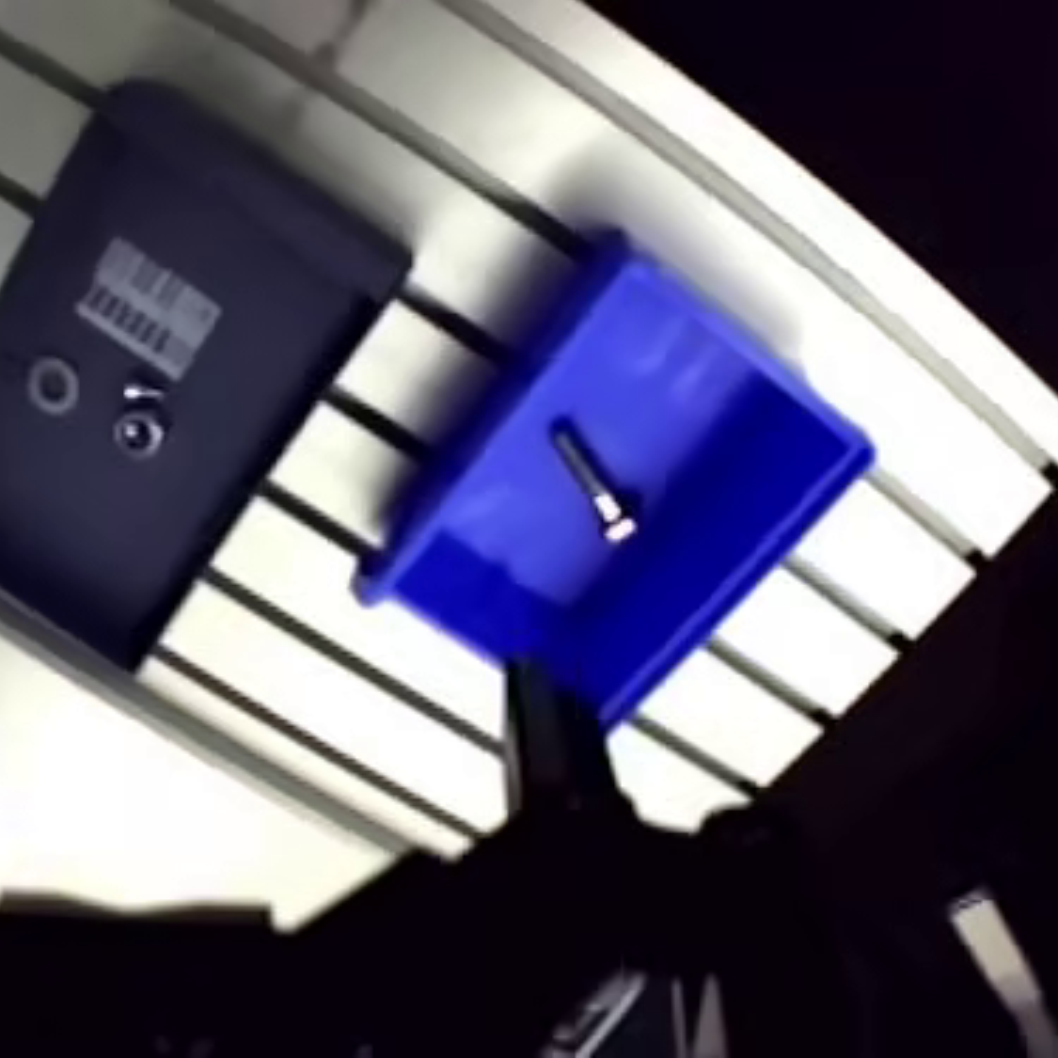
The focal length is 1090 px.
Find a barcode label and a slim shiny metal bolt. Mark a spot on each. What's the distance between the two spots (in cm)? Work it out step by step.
Barcode label: at (139, 306), depth ≈ 39.5 cm
Slim shiny metal bolt: at (568, 444), depth ≈ 40.2 cm
Gap across the image ≈ 17.1 cm
Depth gap = 40.2 - 39.5 = 0.7 cm
Distance = √(gap across the image² + depth gap²) = √(17.1² + 0.7²) = 17.1 cm
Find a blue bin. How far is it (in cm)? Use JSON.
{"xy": [732, 455], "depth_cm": 40.0}
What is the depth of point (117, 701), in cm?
48.1
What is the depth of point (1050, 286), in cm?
118.7
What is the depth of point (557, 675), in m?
0.42
